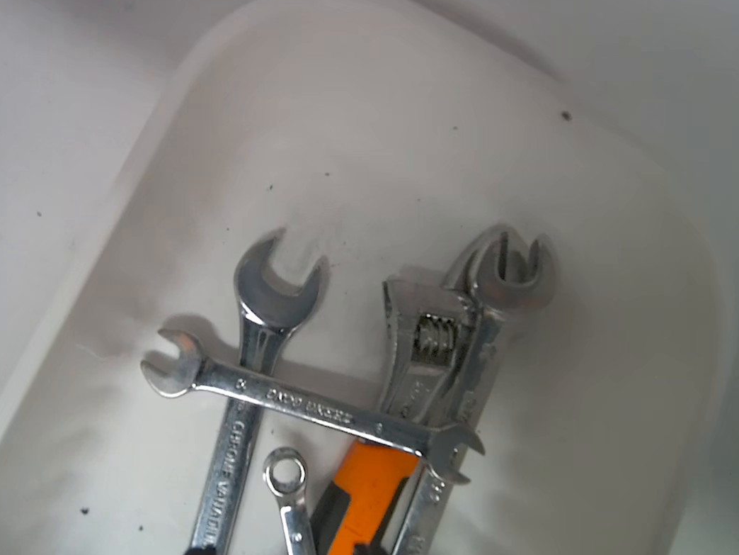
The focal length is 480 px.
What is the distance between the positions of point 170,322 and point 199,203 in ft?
0.14

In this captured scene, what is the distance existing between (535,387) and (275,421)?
0.10 metres

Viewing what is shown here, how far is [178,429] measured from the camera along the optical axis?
0.16 meters

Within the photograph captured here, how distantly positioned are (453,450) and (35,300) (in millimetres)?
159

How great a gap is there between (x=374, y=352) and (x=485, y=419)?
0.160 feet

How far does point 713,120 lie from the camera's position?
241mm

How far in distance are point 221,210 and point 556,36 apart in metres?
0.16

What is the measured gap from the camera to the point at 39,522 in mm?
145

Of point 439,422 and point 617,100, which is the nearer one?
point 439,422

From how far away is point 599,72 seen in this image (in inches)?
9.01

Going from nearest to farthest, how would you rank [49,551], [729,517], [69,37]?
[49,551], [69,37], [729,517]

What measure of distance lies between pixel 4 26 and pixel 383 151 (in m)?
0.15

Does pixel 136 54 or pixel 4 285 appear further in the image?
pixel 136 54

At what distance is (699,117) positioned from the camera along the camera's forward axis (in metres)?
0.24

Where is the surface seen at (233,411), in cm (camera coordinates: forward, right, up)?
(16.2, -4.9, -4.5)

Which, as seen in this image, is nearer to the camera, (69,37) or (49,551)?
(49,551)

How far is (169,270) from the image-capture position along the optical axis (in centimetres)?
16.7

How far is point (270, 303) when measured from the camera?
0.17m

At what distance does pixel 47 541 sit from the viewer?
0.14 meters

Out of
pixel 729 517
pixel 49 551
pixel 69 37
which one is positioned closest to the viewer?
pixel 49 551

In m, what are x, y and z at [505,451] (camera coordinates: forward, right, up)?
(0.194, 0.050, -0.063)

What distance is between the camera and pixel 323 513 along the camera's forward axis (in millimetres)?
163

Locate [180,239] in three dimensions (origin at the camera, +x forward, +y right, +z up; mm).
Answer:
(170, -71, 13)
